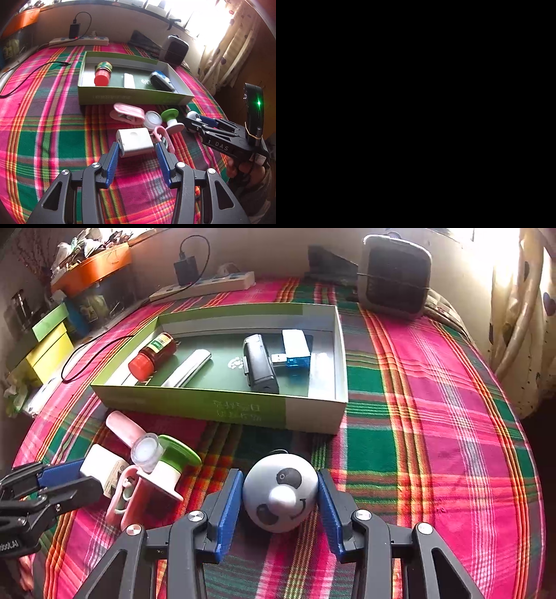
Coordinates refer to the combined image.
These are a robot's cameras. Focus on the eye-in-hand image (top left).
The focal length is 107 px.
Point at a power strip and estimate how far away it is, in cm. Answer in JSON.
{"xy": [79, 41], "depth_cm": 28.3}
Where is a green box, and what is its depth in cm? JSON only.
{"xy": [134, 98], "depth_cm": 17.1}
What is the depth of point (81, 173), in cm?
6.8
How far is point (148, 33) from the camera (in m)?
0.424
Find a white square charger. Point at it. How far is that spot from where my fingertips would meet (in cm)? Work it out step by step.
Where the fingertips would meet: pixel (137, 144), depth ≈ 13.1 cm
White square charger: pixel (134, 142), depth ≈ 11.6 cm
Forward = object depth − fingertip depth = 11.6 − 13.1 = -1.5 cm
Right of the fingertips ≈ -0.3 cm
Down from the fingertips ≈ -0.7 cm
Distance = √(forward² + right² + down²) = √((-1.5)² + (-0.3)² + (-0.7)²) = 1.7 cm
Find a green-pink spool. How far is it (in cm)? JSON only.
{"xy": [171, 120], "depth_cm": 16.3}
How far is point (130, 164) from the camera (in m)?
0.121
